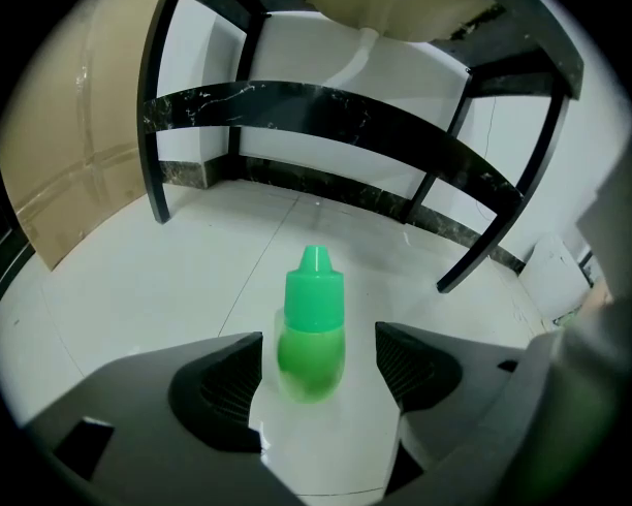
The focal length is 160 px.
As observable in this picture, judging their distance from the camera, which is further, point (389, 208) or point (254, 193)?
point (389, 208)

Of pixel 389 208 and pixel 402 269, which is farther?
pixel 389 208

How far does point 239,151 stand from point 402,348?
89.9 cm

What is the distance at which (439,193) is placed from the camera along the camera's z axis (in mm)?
637

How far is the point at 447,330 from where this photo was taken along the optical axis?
0.311 meters

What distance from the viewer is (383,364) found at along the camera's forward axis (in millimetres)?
73

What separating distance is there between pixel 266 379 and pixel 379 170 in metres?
0.809

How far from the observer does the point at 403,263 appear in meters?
0.484

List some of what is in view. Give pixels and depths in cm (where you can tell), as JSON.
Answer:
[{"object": "bottle", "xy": [312, 325], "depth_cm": 6.6}, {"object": "curved black crossbar", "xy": [338, 103]}]

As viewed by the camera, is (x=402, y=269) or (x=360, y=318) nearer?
(x=360, y=318)

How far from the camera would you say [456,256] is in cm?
64.9

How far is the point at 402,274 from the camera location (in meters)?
0.441

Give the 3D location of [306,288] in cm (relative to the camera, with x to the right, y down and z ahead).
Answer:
(-0.5, 1.7, 7.4)

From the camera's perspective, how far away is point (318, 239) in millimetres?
476

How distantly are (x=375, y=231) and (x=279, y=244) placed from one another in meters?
0.391

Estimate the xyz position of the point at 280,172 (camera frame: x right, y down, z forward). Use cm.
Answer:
(-17.4, -39.0, 70.1)

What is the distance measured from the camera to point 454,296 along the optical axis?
0.415 metres

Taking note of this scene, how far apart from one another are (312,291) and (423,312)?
1.372 feet
